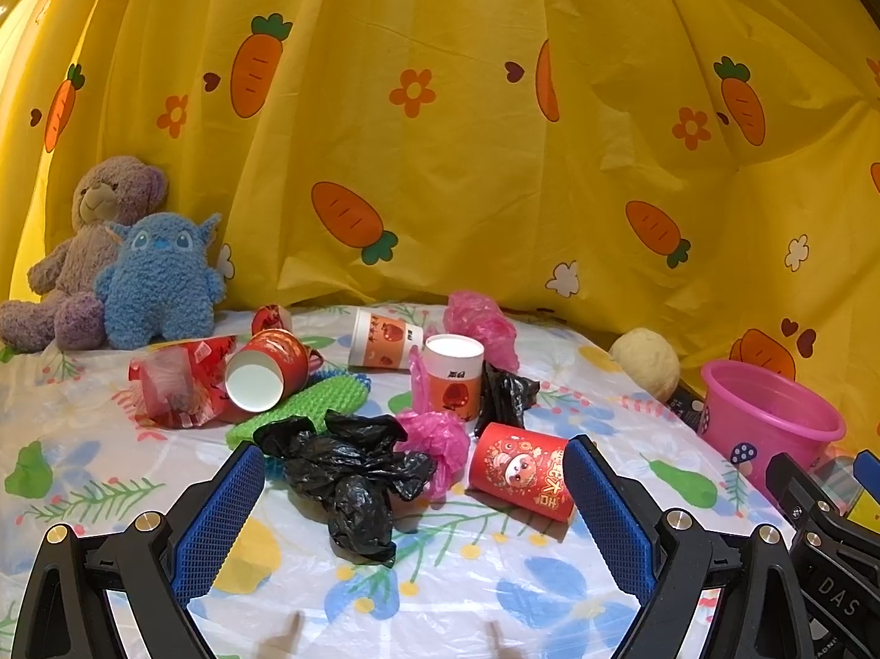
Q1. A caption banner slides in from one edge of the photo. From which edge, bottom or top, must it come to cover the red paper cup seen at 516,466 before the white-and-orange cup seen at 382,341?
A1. bottom

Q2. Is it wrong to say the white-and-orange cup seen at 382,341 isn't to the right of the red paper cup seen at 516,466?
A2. no

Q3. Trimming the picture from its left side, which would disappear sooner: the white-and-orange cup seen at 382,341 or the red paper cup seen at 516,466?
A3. the white-and-orange cup

